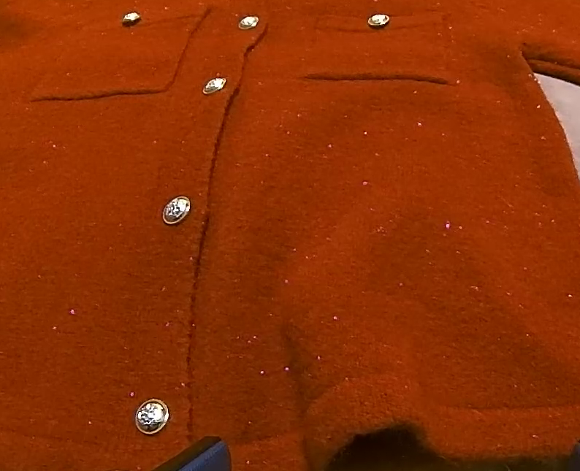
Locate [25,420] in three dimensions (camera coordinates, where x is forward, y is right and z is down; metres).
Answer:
(0.234, -0.134, 0.083)

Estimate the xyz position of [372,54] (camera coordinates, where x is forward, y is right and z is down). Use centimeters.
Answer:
(38.3, 5.5, -13.4)

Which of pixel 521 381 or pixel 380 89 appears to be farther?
pixel 380 89

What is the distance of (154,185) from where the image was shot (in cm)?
30.5

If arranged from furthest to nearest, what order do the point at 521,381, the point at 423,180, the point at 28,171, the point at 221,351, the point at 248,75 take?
the point at 248,75 → the point at 28,171 → the point at 423,180 → the point at 221,351 → the point at 521,381

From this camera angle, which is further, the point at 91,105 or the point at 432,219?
the point at 91,105

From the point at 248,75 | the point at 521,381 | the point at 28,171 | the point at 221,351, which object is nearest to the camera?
the point at 521,381

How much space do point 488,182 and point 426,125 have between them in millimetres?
57

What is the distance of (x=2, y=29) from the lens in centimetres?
48.4

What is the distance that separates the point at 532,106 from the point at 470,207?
0.339ft

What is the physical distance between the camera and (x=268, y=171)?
298 millimetres

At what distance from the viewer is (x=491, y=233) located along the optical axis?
0.260m

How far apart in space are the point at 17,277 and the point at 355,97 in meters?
0.229

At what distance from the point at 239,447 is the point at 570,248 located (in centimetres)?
18.8

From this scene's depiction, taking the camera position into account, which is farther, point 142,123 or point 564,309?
point 142,123

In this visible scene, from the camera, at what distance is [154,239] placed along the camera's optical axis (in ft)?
0.927

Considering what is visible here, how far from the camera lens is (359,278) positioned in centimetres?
24.2

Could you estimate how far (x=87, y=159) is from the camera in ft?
1.079

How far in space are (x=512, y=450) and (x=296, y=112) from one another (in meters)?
0.230

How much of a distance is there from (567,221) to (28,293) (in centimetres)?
29.2

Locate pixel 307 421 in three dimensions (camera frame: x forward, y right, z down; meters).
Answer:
(0.209, 0.006, 0.074)

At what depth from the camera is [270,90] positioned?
1.156 ft

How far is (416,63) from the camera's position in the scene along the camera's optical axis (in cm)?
36.9
